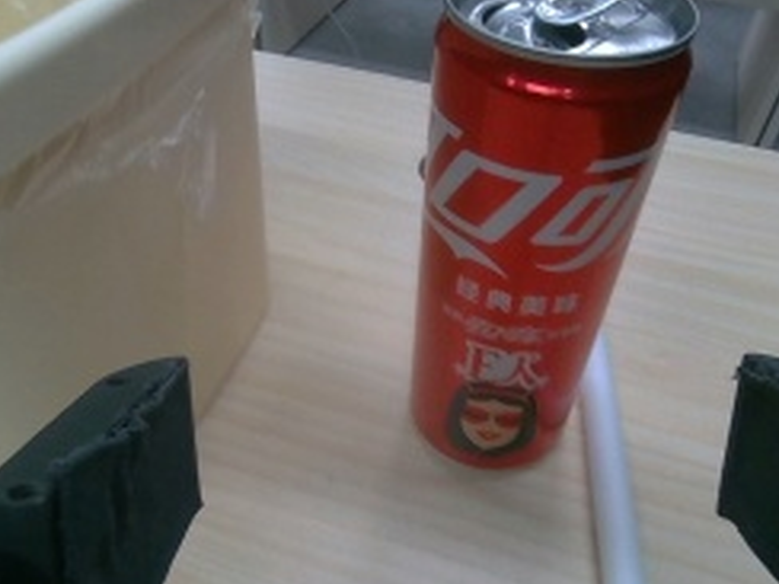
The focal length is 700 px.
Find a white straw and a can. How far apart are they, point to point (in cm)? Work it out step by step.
White straw: at (617, 534), depth ≈ 22.1 cm
Can: at (547, 212), depth ≈ 15.7 cm
Offset in the image plane ≈ 9.8 cm
Depth offset = 22.1 - 15.7 = 6.4 cm
Straight-line distance = √(offset in the image plane² + depth offset²) = √(9.8² + 6.4²) = 11.7 cm
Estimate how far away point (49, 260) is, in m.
0.152
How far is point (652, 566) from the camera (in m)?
0.219
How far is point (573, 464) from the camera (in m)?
0.243
